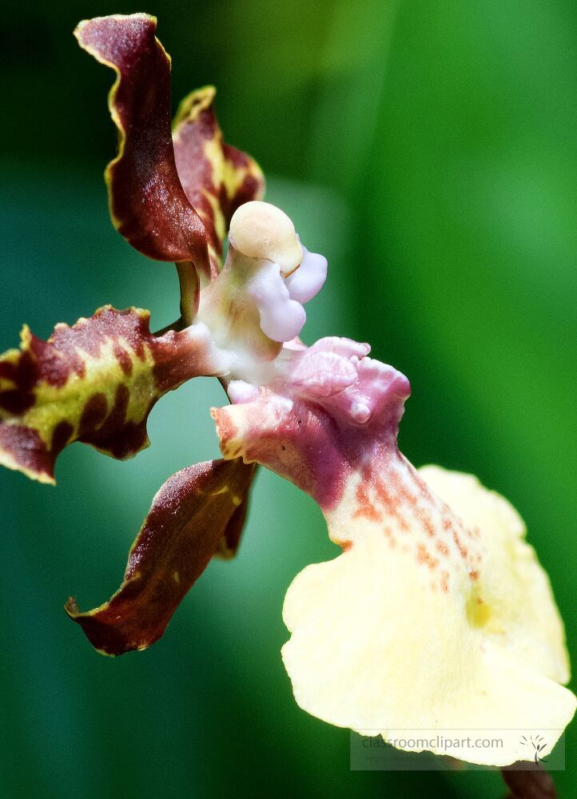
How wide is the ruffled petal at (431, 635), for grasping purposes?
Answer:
0.6 inches
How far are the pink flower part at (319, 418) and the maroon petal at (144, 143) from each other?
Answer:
0.6 inches
